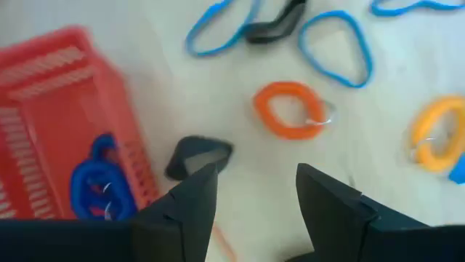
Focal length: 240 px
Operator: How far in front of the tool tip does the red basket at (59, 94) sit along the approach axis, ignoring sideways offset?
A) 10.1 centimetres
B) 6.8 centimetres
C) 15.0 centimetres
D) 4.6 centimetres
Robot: A
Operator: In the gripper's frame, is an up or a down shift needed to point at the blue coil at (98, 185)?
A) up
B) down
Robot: B
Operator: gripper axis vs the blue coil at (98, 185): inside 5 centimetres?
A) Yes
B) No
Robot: B
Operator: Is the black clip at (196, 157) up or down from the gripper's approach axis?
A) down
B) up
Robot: A
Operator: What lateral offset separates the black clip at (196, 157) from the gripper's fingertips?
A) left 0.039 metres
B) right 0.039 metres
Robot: A
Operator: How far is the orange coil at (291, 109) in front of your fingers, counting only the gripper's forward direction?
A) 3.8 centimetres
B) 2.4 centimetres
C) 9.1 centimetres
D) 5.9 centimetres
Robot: C
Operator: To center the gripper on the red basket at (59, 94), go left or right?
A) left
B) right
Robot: A
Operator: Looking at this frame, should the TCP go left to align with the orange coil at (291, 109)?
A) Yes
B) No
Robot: B
